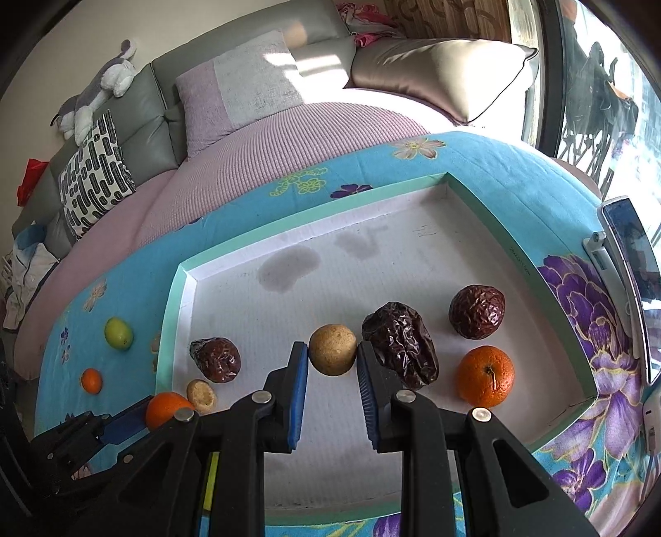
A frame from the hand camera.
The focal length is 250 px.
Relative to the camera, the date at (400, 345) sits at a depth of 13.6 cm.
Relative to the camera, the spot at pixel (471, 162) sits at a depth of 26.1 cm.
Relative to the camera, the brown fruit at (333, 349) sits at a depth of 11.5 cm.
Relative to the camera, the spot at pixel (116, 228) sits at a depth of 51.6 cm.
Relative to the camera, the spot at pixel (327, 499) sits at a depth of 11.5 cm.
